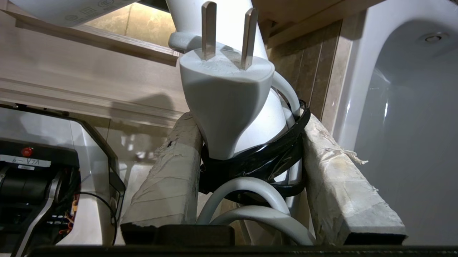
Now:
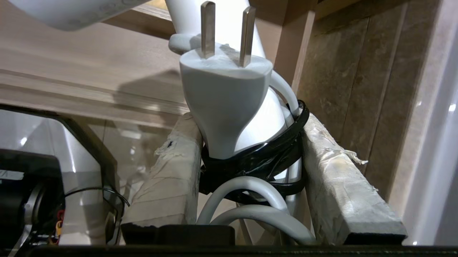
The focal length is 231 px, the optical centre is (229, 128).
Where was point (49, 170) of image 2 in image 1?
[69, 160]
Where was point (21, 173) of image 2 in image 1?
[49, 162]
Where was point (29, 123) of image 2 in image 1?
[55, 124]
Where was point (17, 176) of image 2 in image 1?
[46, 164]
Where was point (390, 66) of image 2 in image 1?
[313, 84]
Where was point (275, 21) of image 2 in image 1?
hidden
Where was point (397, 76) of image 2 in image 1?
[317, 91]
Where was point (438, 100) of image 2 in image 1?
[340, 107]
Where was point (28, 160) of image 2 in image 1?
[53, 152]
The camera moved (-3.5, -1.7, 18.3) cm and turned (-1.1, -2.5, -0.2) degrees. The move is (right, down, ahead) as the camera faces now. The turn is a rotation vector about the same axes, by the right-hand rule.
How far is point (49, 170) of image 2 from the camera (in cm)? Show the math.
In image 1: (69, 160)
Lens distortion: small
Corrected for the turn = (69, 160) rotated by (1.1, 2.5, 0.2) degrees = (84, 154)
Parallax in x = 84 - 49 = 35 px
Pixels from centre = 84 - 229 = -145 px
Depth = (focal length × move right - pixels from centre × move ahead) / parallax = (231 × (-3.5) - (-145) × 18.3) / 35 = (-808.5 - (-2653.5)) / 35 = 1845 / 35 = 52.7 cm
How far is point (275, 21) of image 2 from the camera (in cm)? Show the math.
In image 1: hidden, so can't triangulate
Depth ≈ 62.0 cm
